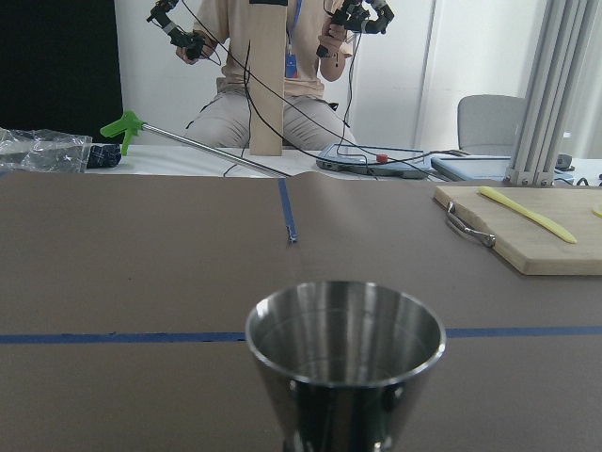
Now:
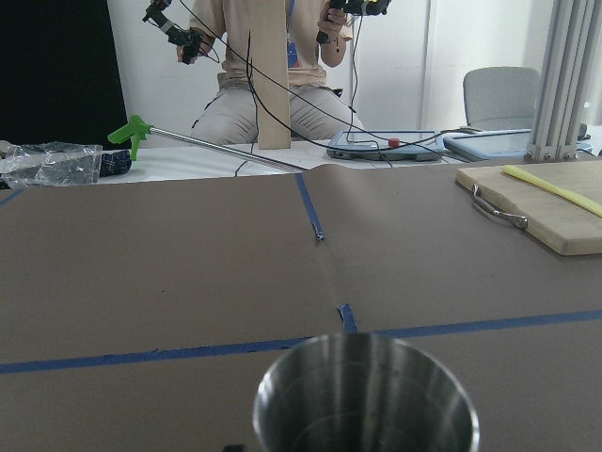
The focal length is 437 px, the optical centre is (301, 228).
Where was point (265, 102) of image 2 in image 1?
[260, 109]
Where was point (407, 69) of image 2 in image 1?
[405, 89]
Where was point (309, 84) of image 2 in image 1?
[306, 95]
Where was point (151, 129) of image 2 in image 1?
[145, 126]
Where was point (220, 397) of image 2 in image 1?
[170, 381]
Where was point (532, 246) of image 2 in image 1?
[497, 263]
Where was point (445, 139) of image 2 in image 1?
[433, 159]
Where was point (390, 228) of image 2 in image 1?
[363, 236]
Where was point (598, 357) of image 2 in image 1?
[542, 370]
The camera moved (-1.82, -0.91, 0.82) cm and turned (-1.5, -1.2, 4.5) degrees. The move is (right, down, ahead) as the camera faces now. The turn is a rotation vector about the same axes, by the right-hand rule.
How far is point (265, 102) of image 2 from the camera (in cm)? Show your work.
Same point in image 1: (260, 109)
Lens distortion: small
With the camera's turn undone = (260, 109) rotated by (1.5, 1.2, -4.5) degrees = (259, 100)
Shift in x = 259 - 265 = -6 px, too small to triangulate
Depth ≈ 119.6 cm
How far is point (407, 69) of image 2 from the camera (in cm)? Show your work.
Same point in image 1: (405, 89)
Lens distortion: small
With the camera's turn undone = (405, 89) rotated by (1.5, 1.2, -4.5) degrees = (404, 67)
Shift in x = 404 - 407 = -3 px, too small to triangulate
Depth ≈ 251.2 cm
